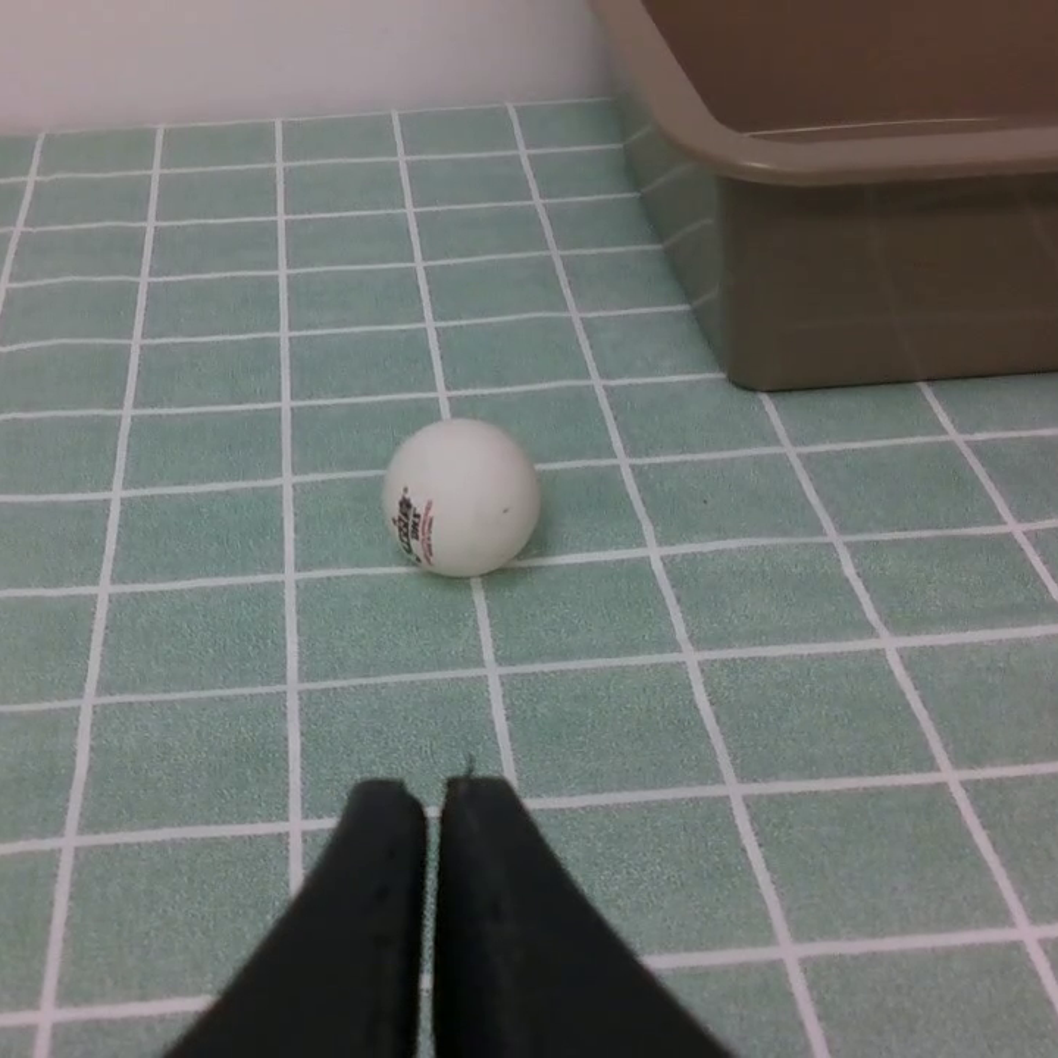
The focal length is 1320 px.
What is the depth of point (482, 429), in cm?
32.6
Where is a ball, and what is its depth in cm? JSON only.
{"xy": [459, 475], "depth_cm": 31.4}
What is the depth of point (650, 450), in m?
0.38
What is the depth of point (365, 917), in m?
0.09
